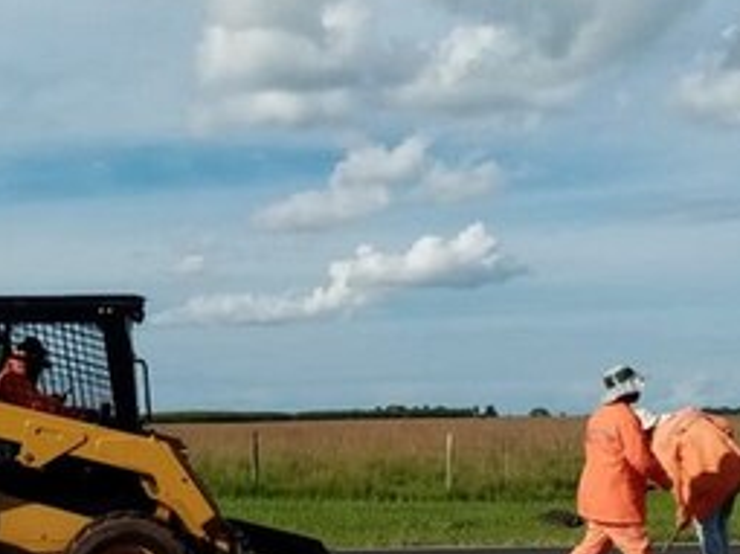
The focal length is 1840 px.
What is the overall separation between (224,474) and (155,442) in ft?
63.8

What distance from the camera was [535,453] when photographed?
3266cm

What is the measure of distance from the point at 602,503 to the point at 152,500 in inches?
119

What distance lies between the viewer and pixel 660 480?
12707mm

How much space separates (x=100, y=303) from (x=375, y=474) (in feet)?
62.0

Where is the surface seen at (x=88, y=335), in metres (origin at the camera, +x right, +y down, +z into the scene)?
(-1.77, 0.36, 11.47)

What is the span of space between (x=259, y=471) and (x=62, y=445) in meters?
19.5

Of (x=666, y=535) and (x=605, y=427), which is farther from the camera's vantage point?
(x=666, y=535)

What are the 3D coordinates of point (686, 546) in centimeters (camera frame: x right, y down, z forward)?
(309, 264, 1807)

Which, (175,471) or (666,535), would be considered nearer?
(175,471)

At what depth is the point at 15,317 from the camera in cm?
1138

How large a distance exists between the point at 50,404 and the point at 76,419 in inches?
9.5

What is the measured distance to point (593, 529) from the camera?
12308 mm

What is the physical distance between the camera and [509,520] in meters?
22.3

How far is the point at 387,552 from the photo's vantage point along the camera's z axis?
17275 millimetres

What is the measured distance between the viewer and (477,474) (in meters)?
30.1

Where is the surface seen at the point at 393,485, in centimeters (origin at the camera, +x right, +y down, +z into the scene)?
(37, 331, 2908)

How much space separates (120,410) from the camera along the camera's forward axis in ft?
37.7

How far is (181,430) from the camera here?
157 ft

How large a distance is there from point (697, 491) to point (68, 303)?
457 centimetres
